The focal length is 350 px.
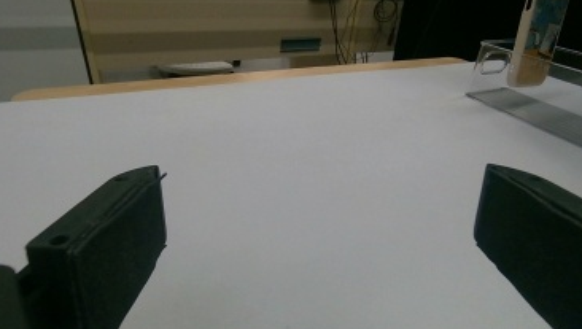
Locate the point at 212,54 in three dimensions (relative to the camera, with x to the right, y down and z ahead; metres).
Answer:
(-0.343, -0.478, 1.485)

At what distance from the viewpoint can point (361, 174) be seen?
29.6 cm

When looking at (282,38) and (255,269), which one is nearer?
(255,269)

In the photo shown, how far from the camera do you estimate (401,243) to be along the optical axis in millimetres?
229

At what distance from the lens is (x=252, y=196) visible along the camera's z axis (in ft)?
0.85

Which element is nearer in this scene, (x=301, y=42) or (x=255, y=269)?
(x=255, y=269)

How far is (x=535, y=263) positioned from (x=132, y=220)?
89 mm

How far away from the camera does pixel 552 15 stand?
407 millimetres

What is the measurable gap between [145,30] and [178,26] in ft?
0.43

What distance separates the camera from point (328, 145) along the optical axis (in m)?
0.33

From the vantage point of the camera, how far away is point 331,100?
0.43 meters

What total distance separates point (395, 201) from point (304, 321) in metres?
0.13

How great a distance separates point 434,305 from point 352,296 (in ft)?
0.15

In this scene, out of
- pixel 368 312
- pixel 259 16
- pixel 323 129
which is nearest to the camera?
pixel 368 312

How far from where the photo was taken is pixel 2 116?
32.8 cm

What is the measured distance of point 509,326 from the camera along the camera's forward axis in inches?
7.20

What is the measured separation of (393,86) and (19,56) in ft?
4.24

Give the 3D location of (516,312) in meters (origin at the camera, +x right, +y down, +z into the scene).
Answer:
(0.122, 0.080, 0.191)

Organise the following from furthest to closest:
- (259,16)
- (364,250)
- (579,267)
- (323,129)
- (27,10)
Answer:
(259,16), (27,10), (323,129), (364,250), (579,267)

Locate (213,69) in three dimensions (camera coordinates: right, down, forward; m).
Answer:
(-0.446, -0.552, 1.972)

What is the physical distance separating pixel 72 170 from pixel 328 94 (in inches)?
11.82

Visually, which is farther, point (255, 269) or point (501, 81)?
point (501, 81)

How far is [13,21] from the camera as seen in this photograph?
3.602 ft
